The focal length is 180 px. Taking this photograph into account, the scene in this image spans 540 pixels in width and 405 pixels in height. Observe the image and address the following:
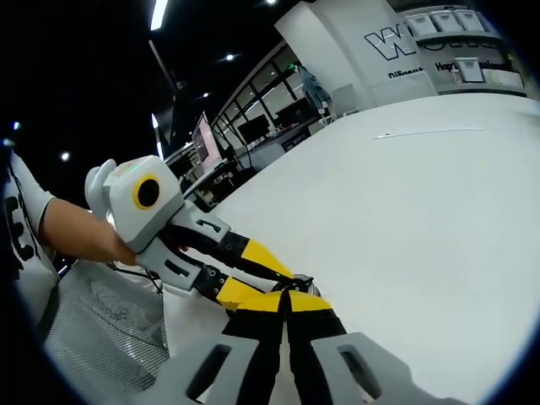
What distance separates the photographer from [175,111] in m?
0.554

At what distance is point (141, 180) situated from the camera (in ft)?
0.353

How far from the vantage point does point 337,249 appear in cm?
17.3

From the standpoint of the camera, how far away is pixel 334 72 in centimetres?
180.3

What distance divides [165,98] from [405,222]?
812 millimetres

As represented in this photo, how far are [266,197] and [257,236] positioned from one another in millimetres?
156

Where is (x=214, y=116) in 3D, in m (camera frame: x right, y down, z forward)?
(-1.766, -2.559, 4.328)

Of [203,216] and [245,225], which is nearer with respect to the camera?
[203,216]

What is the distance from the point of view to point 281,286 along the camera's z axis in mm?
143

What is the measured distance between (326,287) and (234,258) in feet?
0.278

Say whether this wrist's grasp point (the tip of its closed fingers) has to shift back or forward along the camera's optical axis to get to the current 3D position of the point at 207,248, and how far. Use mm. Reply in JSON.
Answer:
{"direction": "forward", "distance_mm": 31}

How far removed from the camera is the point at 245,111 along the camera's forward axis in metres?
4.160

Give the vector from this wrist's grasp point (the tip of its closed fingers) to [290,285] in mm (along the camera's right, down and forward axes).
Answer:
(7, 4, 14)

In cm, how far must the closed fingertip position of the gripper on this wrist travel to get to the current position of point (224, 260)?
6.1

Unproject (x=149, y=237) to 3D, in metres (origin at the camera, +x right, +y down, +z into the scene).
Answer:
(-0.112, 0.027, 0.126)

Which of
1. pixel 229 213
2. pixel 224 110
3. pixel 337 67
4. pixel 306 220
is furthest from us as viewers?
pixel 224 110

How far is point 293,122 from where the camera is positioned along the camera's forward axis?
7.706 feet

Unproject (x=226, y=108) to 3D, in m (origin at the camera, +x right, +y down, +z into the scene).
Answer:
(-1.427, -2.757, 4.299)

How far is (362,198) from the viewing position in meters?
0.220

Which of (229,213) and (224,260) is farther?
(229,213)

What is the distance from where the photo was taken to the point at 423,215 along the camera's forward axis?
0.135 metres

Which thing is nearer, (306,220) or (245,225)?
(306,220)

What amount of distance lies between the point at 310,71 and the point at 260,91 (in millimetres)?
1949

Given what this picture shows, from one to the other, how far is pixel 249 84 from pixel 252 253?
4598mm

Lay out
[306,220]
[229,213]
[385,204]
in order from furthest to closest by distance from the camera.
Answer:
[229,213]
[306,220]
[385,204]

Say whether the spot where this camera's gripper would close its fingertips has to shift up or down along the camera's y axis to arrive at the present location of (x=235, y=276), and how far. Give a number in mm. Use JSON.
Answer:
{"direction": "down", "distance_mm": 31}

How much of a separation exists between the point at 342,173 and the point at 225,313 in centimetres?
29.5
